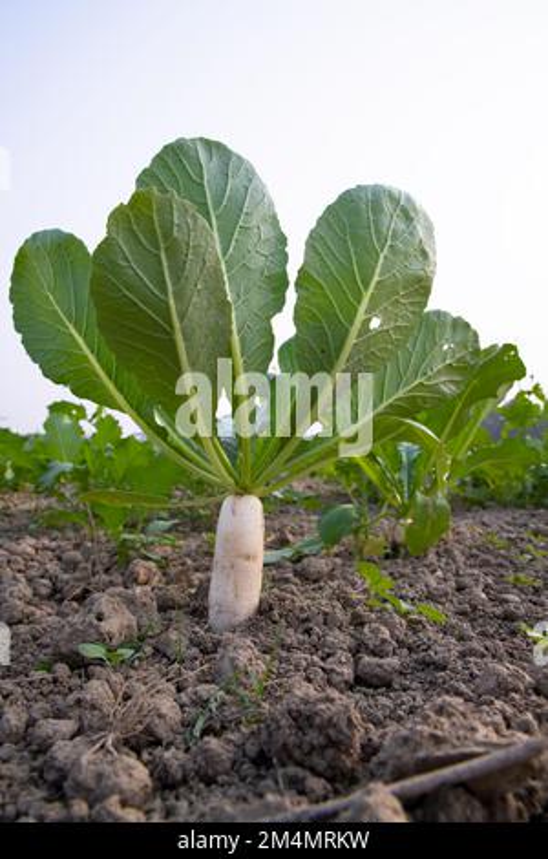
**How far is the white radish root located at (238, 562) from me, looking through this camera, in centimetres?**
104.6 centimetres.

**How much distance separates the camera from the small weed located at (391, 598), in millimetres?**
1009 millimetres.

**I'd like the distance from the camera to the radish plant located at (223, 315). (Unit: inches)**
38.1 inches.

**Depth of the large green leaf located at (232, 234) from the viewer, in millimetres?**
1017 millimetres.

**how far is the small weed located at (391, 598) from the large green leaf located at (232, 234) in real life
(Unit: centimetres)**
35.2 centimetres.

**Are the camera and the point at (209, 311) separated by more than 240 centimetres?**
No.

